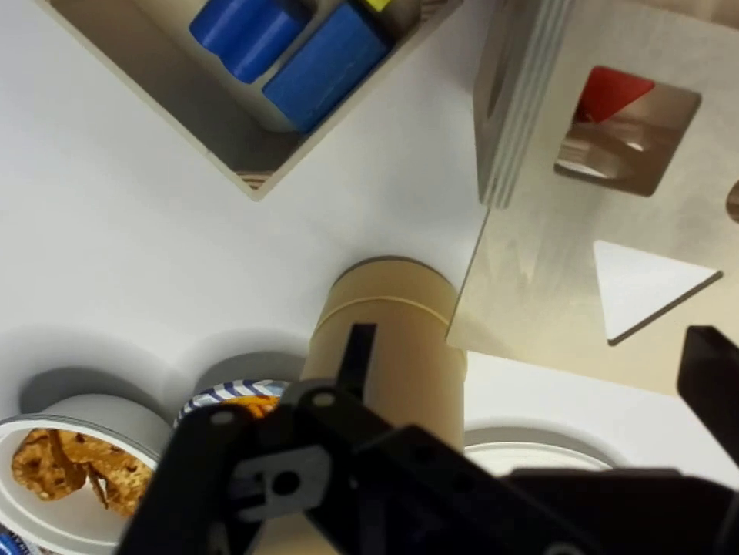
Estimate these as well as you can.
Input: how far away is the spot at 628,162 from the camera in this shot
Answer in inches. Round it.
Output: Roughly 8 inches
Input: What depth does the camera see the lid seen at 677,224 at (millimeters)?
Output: Roughly 187 millimeters
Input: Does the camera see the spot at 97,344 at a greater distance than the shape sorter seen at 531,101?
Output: Yep
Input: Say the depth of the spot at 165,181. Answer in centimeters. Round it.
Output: Roughly 35 centimeters
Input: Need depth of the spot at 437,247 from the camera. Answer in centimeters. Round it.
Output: Roughly 35 centimeters
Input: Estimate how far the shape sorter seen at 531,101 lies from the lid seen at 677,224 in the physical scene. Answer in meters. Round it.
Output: Roughly 0.07 meters
